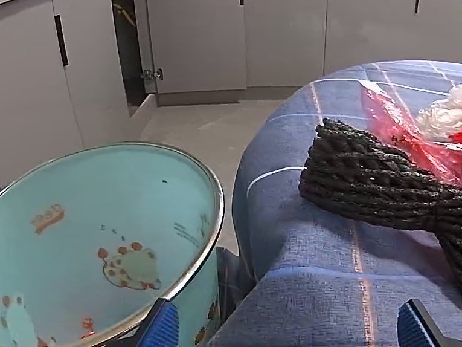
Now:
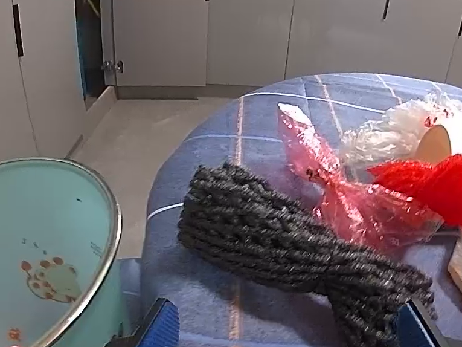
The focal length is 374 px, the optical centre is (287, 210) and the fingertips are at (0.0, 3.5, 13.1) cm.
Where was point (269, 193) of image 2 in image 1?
[380, 143]
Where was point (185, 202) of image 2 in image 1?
[312, 151]
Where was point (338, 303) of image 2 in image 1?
[448, 232]
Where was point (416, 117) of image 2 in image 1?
out of view
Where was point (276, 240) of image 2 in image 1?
[394, 180]
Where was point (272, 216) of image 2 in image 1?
[389, 159]
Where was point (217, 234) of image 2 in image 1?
[340, 178]
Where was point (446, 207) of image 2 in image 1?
out of view
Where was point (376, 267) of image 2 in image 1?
out of view
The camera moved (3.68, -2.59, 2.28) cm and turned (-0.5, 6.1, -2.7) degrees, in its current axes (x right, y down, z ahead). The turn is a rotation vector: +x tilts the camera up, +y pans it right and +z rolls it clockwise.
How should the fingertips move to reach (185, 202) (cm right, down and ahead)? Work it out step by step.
Same point in image 1: (312, 151)
Lens distortion: small
With the camera's turn undone = (312, 151) rotated by (0.5, -6.1, 2.7) degrees = (275, 148)
Parallax in x = 275 - 185 = 90 px
Pixels from centre = 275 - 287 = -12 px
Depth = (focal length * move right - pixels from centre * move ahead) / parallax = (374 * 3.68 - (-12) * 2.28) / 90 = (1376.32 - (-27.36)) / 90 = 1403.68 / 90 = 15.6 cm
Right of the camera = (x - centre x) * depth / focal length = (185 - 287) * 15.6 / 374 = -4.3 cm
Down from the camera = (y - centre y) * depth / focal length = (202 - 210) * 15.6 / 374 = -0.3 cm
Offset = (right, down, depth) - fingertips = (-4.3, -0.3, 15.6) - (0.0, 3.5, 13.1) = (-4.3, -3.8, 2.5) cm
Would closing now pinch that exact spot? no
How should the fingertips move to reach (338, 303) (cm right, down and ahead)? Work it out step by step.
Same point in image 1: (448, 232)
Lens distortion: noticeable, but triangulation still works here
With the camera's turn undone = (448, 232) rotated by (0.5, -6.1, 2.7) degrees = (402, 234)
Parallax in y = 234 - 303 = -69 px
Pixels from centre = 234 - 210 = 24 px
Depth = (focal length * move down - pixels from centre * move ahead) / parallax = (374 * (-2.59) - 24 * 2.28) / (-69) = (-968.66 - 54.72) / (-69) = -1023.38 / (-69) = 14.8 cm
Right of the camera = (x - centre x) * depth / focal length = (338 - 287) * 14.8 / 374 = 2.0 cm
Down from the camera = (y - centre y) * depth / focal length = (303 - 210) * 14.8 / 374 = 3.7 cm
Offset = (right, down, depth) - fingertips = (2.0, 3.7, 14.8) - (0.0, 3.5, 13.1) = (2.0, 0.2, 1.7) cm
Would closing now pinch that exact spot? no
